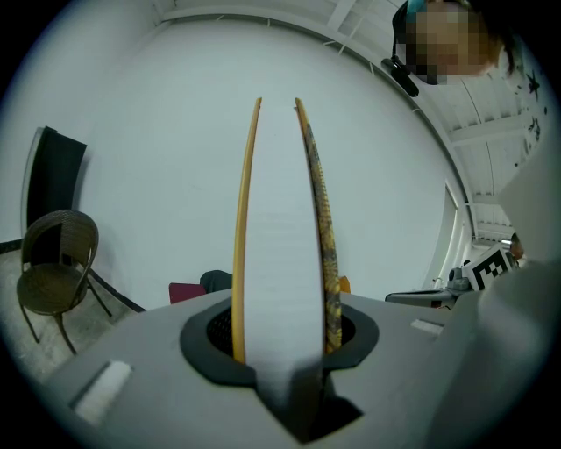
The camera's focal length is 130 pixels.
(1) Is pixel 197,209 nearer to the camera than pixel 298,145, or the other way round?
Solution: pixel 298,145
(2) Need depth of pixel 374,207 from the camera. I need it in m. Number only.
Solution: 0.765
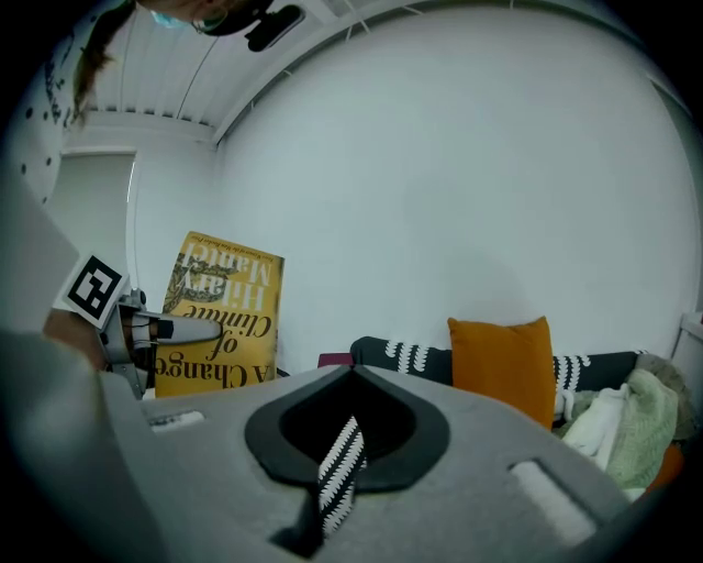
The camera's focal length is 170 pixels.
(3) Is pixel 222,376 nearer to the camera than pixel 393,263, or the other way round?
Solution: pixel 222,376
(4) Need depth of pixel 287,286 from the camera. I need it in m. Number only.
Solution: 1.040
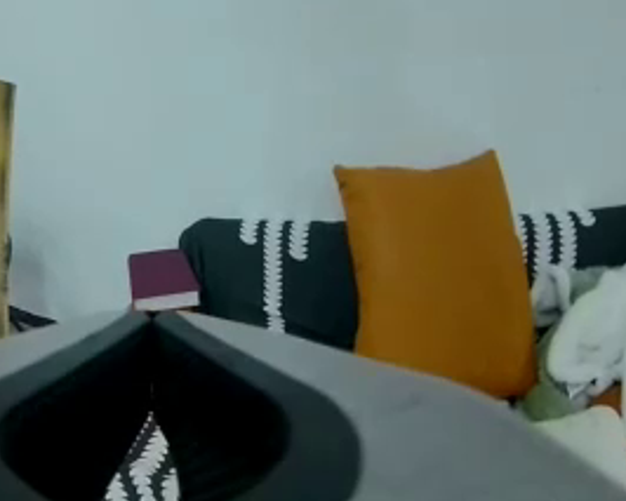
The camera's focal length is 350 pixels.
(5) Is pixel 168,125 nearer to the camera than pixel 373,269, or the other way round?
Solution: pixel 373,269
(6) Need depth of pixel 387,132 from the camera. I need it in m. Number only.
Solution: 0.862
